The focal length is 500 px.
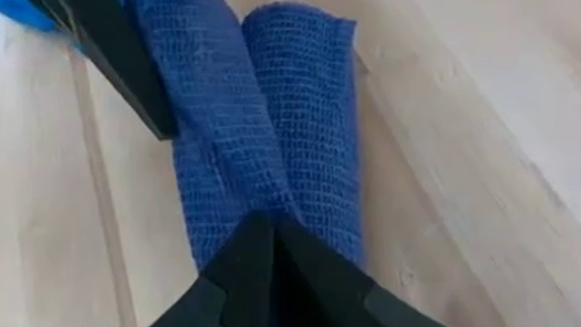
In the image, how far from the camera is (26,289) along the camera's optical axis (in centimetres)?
17.5

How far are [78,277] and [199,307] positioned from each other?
126 mm

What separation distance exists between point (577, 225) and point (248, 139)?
0.296ft

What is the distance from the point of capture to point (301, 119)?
0.434 ft

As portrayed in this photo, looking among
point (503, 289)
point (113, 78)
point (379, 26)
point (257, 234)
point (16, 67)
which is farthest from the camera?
point (16, 67)

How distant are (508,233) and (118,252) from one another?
0.405ft

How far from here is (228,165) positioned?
0.11 metres

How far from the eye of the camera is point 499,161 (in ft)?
0.49

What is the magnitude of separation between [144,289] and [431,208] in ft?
0.31

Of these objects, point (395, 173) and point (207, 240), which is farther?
point (395, 173)

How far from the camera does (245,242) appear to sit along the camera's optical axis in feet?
0.29

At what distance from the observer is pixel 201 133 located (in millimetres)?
114

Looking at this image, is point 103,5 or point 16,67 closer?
point 103,5

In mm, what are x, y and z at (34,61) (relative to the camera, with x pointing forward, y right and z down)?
(223, -124, -49)

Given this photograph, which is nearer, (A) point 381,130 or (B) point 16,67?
(A) point 381,130

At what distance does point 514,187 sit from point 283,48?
75 millimetres

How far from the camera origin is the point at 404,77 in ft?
0.56

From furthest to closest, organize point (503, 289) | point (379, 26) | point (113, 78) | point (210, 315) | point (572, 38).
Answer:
point (379, 26) → point (572, 38) → point (503, 289) → point (113, 78) → point (210, 315)

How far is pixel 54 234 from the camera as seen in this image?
181mm

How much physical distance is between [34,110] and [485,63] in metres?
0.18

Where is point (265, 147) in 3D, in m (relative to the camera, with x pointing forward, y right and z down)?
(0.114, -0.006, -0.004)

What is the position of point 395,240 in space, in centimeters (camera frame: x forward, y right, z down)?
(14.9, 3.0, 2.2)

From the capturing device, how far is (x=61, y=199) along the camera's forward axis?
18.7cm
